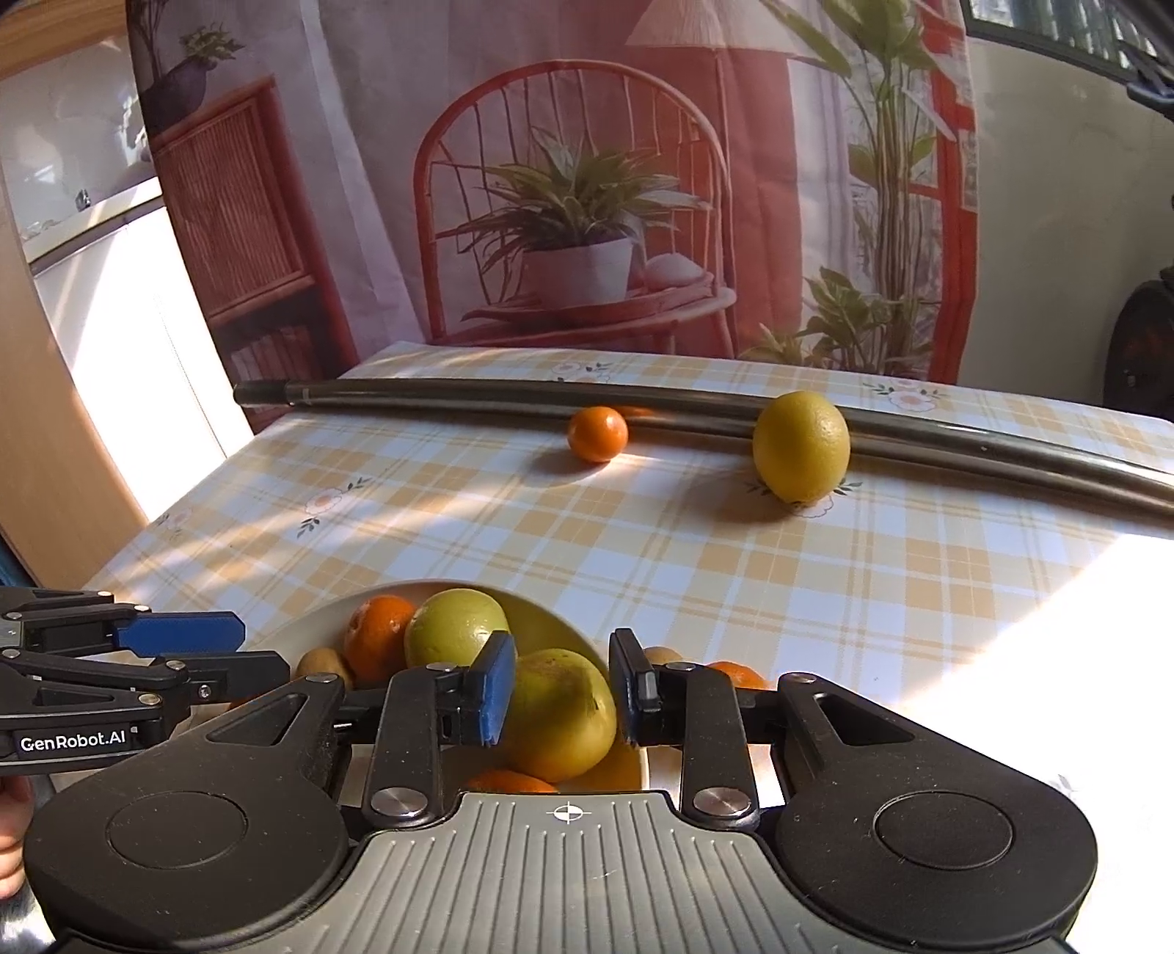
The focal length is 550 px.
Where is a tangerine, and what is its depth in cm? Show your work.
Pixel: (596, 435)
Endpoints: (567, 435), (628, 435)
Size in the image = 628 − 567 = 61 px
Actual size ≈ 3.8 cm
Depth = focal length × actual size ÷ size in the image = 550 × 3.8 ÷ 61 = 34.3 cm
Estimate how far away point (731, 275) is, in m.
0.69
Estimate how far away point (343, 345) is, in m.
0.67
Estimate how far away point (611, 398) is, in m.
0.36
